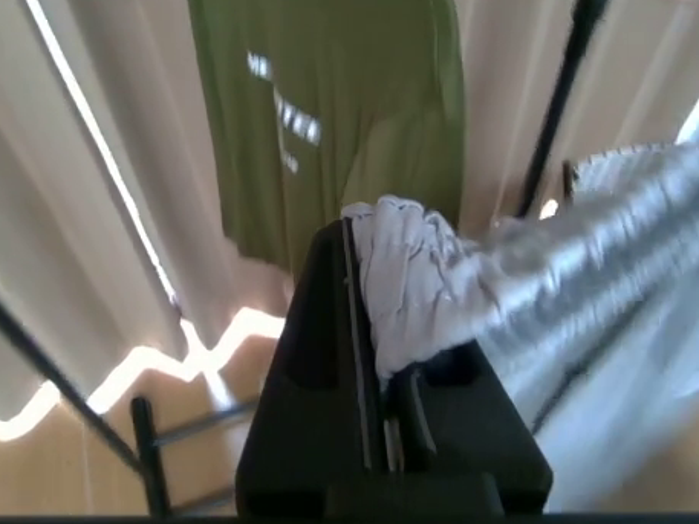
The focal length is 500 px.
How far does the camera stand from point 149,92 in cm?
65.4

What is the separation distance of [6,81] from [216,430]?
75.0cm

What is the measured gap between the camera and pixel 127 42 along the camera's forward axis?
1.961 ft

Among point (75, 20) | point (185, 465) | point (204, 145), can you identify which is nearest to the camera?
point (75, 20)

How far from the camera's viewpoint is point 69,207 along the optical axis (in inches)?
28.30

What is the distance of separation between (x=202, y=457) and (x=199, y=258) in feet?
1.343

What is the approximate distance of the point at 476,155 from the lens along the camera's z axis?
102.0 centimetres

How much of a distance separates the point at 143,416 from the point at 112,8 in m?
0.803

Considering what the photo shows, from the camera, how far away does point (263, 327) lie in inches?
45.71

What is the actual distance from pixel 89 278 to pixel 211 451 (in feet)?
1.425

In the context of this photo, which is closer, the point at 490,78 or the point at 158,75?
the point at 158,75

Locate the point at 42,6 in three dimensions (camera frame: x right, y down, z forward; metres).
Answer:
(-0.340, -0.283, 0.531)

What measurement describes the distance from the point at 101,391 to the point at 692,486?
3.959 ft

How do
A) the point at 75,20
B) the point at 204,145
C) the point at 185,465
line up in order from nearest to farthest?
the point at 75,20 < the point at 204,145 < the point at 185,465

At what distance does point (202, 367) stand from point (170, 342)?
114 mm

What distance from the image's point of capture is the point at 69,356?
0.942 m

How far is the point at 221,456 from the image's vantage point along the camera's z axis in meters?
1.009

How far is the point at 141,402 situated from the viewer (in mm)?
1063

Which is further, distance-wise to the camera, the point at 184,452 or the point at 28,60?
the point at 184,452

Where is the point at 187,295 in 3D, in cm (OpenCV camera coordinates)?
(-31.9, 6.5, 96.9)

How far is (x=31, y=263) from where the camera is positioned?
76.4 centimetres

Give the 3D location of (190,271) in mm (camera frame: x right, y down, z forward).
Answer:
(-302, 17, 933)
